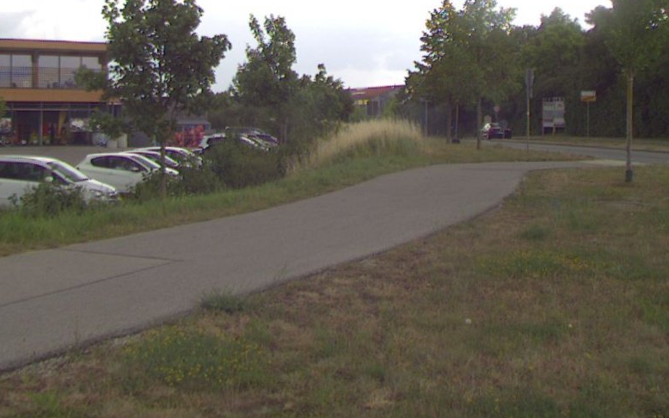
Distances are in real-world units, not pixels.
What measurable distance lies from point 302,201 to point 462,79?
26.2 metres

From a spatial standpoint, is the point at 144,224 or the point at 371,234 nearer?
the point at 371,234

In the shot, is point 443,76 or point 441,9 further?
point 441,9

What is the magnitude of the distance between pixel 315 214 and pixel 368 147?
48.5ft

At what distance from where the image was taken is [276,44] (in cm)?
3362

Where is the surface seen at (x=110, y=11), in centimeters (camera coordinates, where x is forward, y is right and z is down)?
(1980, -536, -451)

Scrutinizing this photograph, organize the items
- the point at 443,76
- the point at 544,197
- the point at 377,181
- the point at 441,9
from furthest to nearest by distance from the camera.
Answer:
the point at 441,9
the point at 443,76
the point at 377,181
the point at 544,197

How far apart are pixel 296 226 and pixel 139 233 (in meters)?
1.82

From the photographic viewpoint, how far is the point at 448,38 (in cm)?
3387

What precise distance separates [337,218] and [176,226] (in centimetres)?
203

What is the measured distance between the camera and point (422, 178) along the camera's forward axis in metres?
17.4

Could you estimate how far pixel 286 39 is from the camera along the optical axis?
34.0 metres

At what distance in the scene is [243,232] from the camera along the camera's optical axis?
9.60 meters

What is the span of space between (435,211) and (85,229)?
14.8 feet

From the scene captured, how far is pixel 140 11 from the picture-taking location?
18269mm

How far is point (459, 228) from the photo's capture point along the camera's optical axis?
9.95 metres

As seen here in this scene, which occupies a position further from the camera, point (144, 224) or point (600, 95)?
point (600, 95)

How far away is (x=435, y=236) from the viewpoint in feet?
29.8

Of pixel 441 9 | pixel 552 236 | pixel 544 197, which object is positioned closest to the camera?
pixel 552 236

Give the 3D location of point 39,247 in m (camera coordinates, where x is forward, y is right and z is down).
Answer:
(8.85, -3.06, 0.38)

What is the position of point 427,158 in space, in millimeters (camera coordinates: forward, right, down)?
(24613, 2645, -1411)

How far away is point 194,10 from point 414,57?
2129 centimetres

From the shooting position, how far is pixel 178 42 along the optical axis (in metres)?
18.3
